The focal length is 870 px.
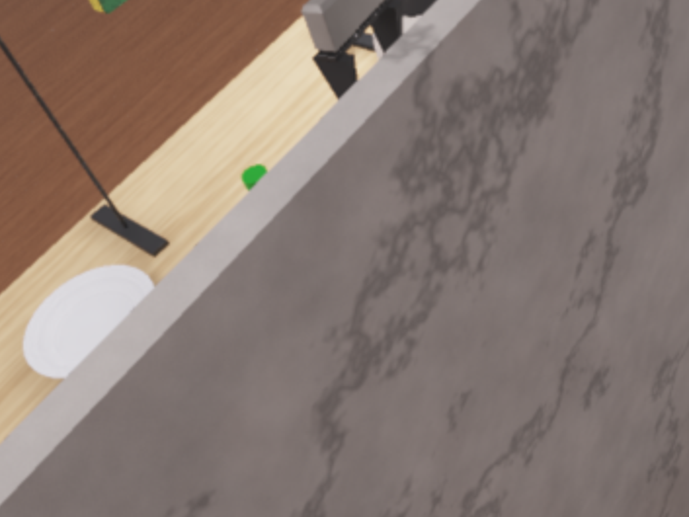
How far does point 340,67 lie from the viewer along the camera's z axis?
76.2cm

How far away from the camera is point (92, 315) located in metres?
1.172

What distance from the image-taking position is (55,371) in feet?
3.614

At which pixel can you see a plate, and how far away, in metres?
(81, 317), 1.176 metres

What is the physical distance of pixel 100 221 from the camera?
1.292 meters

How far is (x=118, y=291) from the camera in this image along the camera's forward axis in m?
1.185

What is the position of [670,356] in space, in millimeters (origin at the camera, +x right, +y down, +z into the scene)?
(308, 92, 805)

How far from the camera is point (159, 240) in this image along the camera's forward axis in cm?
122.3

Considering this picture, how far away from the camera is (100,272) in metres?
1.205

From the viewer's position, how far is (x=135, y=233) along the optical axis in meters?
1.250

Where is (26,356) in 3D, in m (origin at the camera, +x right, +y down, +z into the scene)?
(-0.406, 0.126, 1.132)
